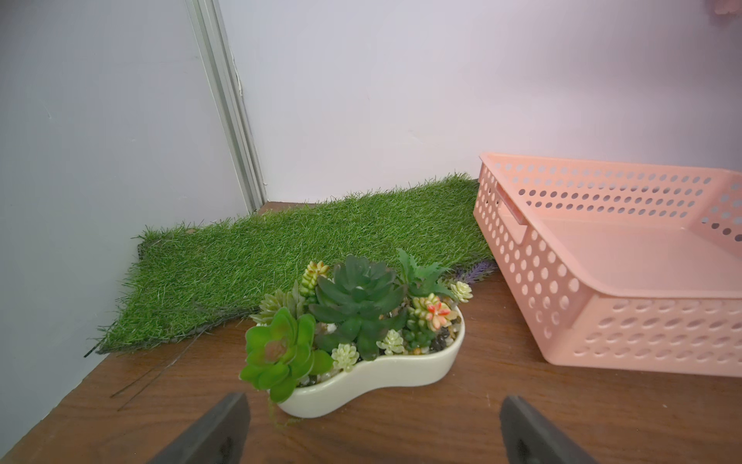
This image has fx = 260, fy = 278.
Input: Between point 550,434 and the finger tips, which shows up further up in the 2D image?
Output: The finger tips.
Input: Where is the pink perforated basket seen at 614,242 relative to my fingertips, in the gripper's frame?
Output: Right: 33 cm, down: 7 cm and forward: 25 cm.
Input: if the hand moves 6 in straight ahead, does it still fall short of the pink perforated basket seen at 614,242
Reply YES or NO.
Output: YES.
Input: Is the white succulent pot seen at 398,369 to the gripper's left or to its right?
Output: Right.
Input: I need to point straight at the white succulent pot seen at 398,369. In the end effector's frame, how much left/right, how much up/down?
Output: Right: 2 cm and down: 8 cm.
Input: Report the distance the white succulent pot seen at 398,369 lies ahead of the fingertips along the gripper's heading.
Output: 8 cm.
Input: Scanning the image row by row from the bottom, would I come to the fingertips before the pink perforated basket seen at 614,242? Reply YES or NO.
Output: YES.
